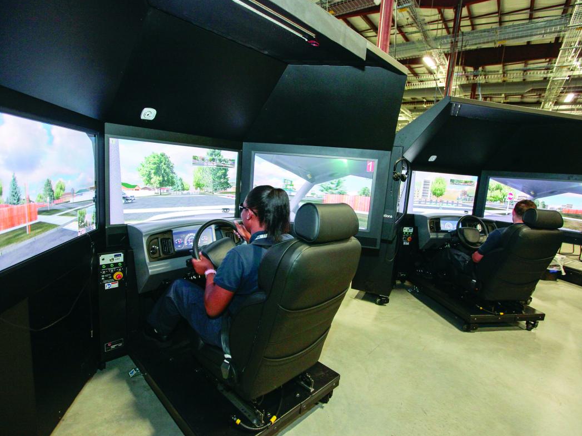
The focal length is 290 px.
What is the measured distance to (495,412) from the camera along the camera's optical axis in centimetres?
183

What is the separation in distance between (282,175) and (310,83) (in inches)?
35.5

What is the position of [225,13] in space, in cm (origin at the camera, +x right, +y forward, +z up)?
(-34, 150, 107)

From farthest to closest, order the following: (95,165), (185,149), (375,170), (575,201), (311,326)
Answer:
(575,201)
(375,170)
(185,149)
(95,165)
(311,326)

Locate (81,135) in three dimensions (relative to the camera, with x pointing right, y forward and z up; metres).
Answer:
(-1.25, 1.71, 0.50)

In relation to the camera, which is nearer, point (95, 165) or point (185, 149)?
point (95, 165)

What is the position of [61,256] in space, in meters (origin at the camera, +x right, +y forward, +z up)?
(-1.20, 1.50, -0.20)

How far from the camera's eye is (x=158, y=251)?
1892mm

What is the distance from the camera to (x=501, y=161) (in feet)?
13.1

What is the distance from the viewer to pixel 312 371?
1827 mm

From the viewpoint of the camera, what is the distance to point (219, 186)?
2.62 meters

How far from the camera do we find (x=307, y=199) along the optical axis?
3.08 meters

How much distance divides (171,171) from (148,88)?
625 millimetres

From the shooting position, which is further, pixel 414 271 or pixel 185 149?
pixel 414 271

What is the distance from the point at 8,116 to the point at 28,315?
0.83 metres

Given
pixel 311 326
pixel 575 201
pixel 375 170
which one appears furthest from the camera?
pixel 575 201

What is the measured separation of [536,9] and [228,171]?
203 inches

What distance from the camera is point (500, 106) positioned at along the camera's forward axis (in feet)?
9.32

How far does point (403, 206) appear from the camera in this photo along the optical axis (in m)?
3.53

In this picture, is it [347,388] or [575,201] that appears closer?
[347,388]

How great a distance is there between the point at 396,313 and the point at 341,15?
4157 mm

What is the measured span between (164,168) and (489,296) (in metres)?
3.15

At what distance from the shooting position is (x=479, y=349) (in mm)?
2535
